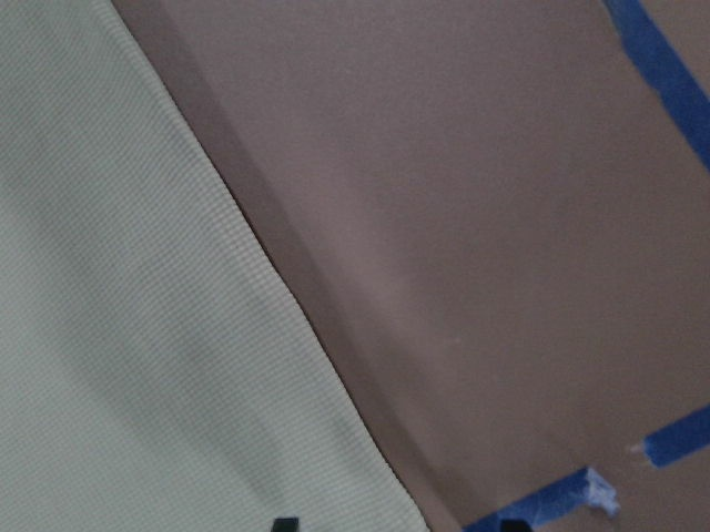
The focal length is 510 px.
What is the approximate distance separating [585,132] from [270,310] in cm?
10.6

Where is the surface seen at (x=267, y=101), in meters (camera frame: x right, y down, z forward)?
(-0.028, -0.052, 0.162)

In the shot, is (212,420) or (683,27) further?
(212,420)

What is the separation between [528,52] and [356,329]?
0.313 ft

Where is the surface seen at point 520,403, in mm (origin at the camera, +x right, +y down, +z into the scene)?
(49, 42, 152)

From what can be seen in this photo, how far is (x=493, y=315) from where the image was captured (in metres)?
0.152

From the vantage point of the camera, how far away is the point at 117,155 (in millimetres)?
174

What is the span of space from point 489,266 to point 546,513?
0.249ft

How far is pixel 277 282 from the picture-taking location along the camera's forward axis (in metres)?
0.160

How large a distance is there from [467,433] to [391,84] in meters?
0.108

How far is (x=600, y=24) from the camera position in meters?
0.140

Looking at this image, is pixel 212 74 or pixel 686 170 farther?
pixel 212 74

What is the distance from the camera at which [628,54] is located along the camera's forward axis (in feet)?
0.456

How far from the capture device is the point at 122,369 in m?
0.180

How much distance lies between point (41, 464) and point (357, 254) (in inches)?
5.73

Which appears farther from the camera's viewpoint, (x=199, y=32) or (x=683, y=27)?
(x=199, y=32)

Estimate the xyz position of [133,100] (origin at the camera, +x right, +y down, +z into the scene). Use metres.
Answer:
(-0.074, -0.055, 0.170)

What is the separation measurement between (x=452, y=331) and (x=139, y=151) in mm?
118

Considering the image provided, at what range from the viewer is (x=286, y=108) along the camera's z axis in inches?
6.35

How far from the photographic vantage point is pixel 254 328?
16.4 cm

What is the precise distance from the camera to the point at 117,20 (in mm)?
169
